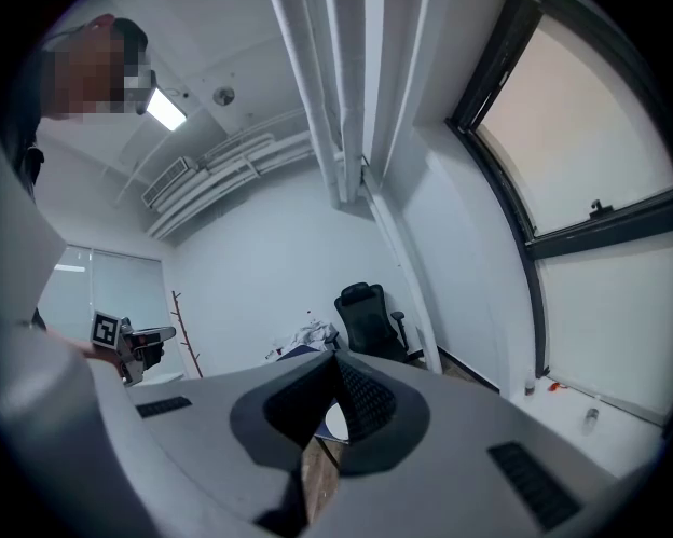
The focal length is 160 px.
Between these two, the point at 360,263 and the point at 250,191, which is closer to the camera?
the point at 360,263

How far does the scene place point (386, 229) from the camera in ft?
4.20

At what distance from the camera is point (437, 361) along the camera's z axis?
113.5cm

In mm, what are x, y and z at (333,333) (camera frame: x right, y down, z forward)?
(-23, 540, 1303)

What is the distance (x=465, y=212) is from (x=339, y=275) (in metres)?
1.28

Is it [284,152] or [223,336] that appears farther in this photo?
[223,336]

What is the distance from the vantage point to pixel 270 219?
1.87m

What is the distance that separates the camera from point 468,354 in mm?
957

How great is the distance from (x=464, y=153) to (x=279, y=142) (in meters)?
1.66

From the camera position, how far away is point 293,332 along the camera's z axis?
171.8 cm

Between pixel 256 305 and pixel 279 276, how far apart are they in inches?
18.10

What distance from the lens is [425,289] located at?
4.852 ft

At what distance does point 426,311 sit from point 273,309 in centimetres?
155.6

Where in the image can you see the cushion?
(335, 421)

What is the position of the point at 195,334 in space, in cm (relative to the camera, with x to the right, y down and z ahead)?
(-202.2, 94.0, 181.9)

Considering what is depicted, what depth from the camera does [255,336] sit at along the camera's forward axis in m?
1.75

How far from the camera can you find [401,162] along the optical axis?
3.354ft

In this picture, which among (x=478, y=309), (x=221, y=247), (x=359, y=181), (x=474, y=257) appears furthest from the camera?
(x=221, y=247)
